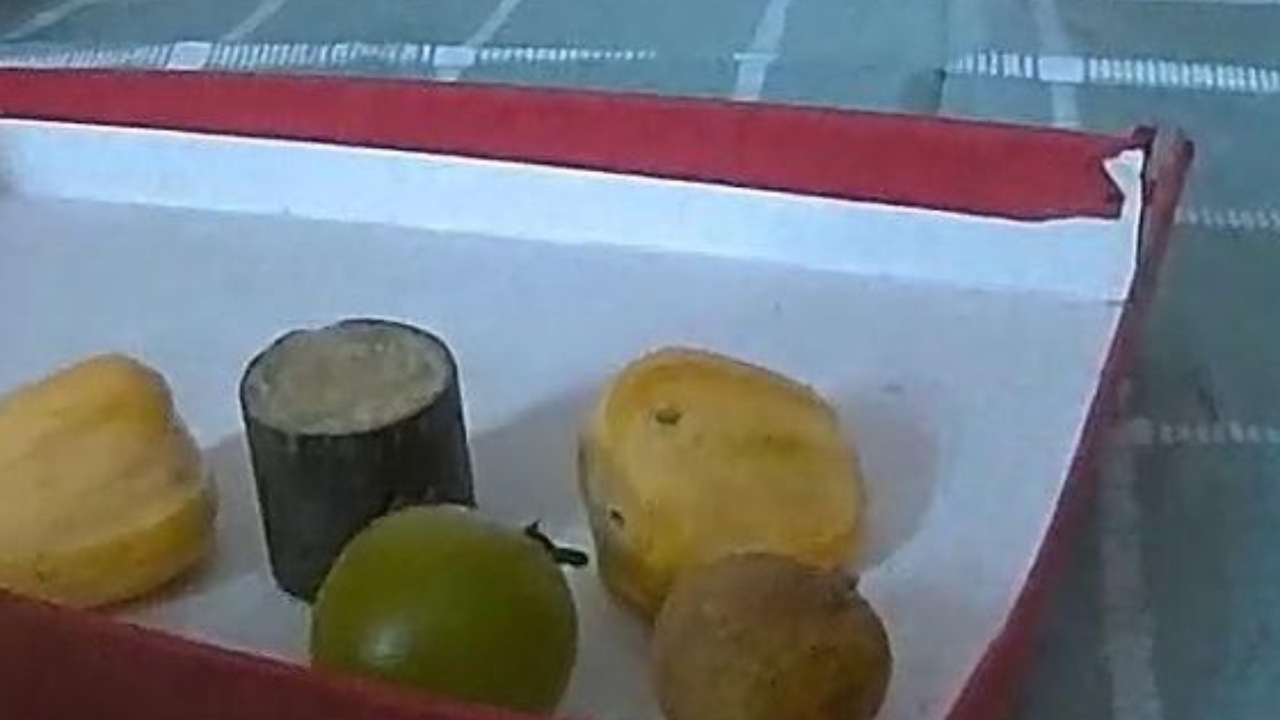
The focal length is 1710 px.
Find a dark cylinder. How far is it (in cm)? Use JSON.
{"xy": [360, 424], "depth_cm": 25.1}
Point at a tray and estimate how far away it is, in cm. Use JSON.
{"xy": [956, 280], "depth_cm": 34.5}
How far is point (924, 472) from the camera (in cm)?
28.6
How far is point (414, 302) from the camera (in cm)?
35.5
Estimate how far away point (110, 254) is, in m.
0.396
